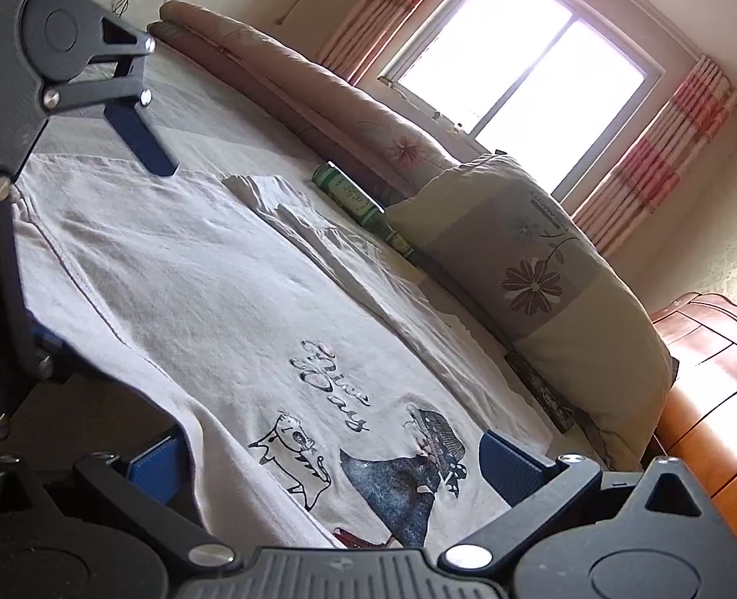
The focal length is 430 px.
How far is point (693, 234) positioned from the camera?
6.678 ft

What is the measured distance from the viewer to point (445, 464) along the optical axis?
0.306 metres

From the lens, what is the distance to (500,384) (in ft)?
1.743

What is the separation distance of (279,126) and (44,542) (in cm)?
109.6

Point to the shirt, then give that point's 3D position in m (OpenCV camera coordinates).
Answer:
[216, 290], at (-0.101, -0.007, 0.281)

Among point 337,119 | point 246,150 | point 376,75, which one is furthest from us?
point 376,75

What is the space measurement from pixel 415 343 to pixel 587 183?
8.472 ft

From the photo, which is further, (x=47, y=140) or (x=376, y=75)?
(x=376, y=75)

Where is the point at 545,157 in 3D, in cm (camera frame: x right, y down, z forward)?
(117.2, -94.4, 260.8)

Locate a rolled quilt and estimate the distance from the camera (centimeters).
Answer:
(298, 91), 106.1 centimeters

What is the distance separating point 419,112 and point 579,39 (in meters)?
1.308

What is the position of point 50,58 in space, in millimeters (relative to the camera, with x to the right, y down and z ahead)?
(-111, -89, 107)

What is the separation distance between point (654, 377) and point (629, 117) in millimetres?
2445

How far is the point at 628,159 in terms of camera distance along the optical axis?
223.1 cm

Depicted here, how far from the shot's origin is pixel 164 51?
973 millimetres

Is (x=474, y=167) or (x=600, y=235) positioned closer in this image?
(x=474, y=167)

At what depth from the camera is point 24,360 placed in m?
0.108

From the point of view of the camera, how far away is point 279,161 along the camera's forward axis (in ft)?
2.373

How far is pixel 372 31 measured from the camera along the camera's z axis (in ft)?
8.033
